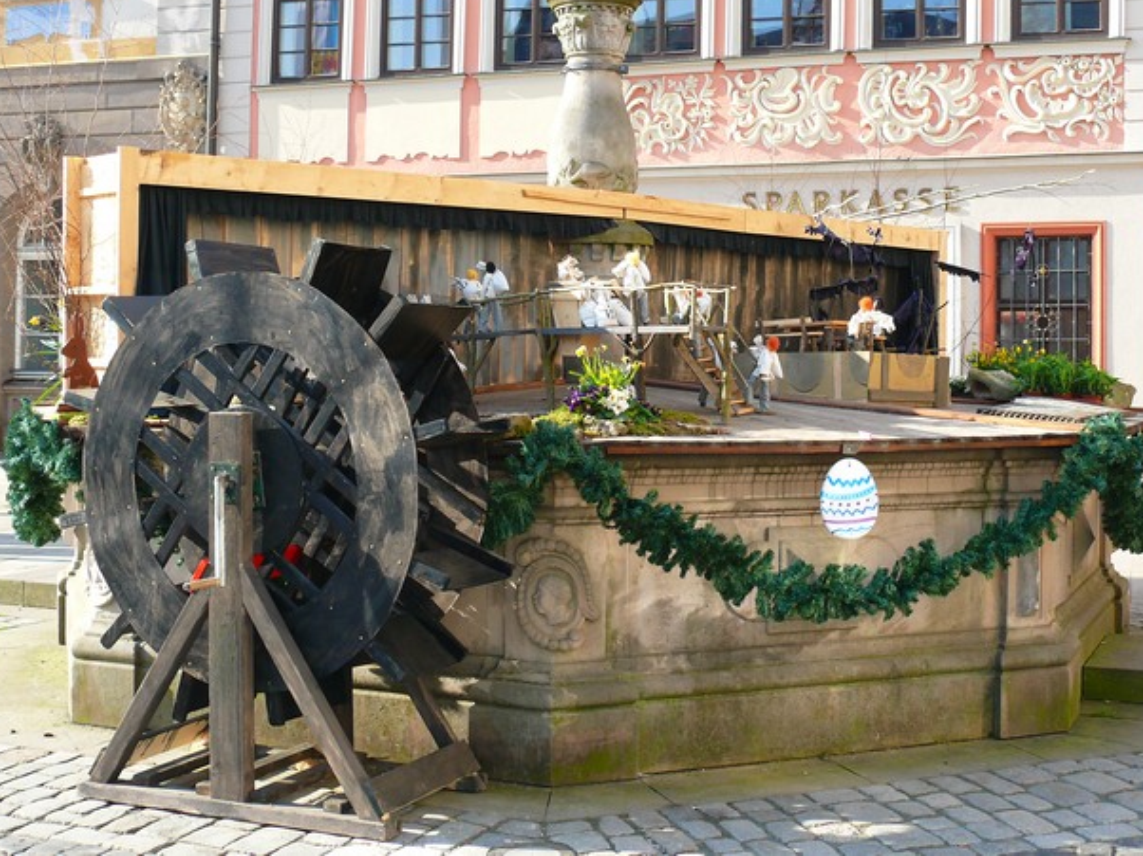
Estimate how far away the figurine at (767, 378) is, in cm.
765.0
